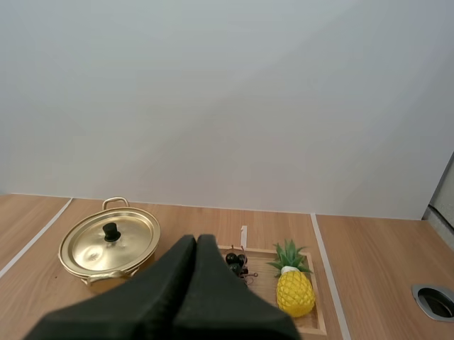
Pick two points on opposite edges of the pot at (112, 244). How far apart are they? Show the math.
Actual size ≈ 16.5 cm
Edge pixels: (74, 275), (149, 214)
Size in pixels = √((149 − 74)² + (275 − 214)²) = 97 px
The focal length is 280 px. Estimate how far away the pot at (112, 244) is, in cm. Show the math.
Depth = focal length × actual size / size in pixels = 280 × 16.5 / 97 = 47.6 cm
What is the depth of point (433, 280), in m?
0.505
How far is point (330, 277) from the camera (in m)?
0.510
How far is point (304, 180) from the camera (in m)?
0.624
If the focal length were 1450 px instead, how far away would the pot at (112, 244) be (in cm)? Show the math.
Depth = focal length × actual size / size in pixels = 1450 × 16.5 / 97 = 246.6 cm
